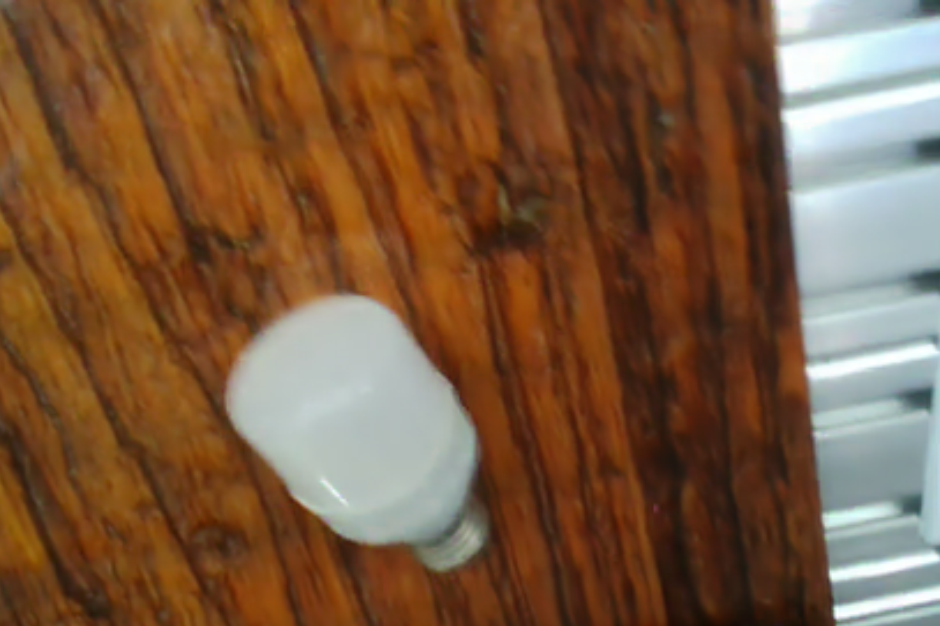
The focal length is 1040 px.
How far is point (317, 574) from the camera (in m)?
0.33
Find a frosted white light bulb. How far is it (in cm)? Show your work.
Location: (345, 412)
Edge pixels: (299, 500), (445, 379)
Span in pixels = √((445 - 299)² + (500 - 379)²) = 190 px
Physical span ≈ 4.7 cm
Distance from the camera = focal length · physical span / span in pixels = 1040 · 4.7 / 190 = 25.7 cm
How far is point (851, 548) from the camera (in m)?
0.35
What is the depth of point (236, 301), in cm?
28.3
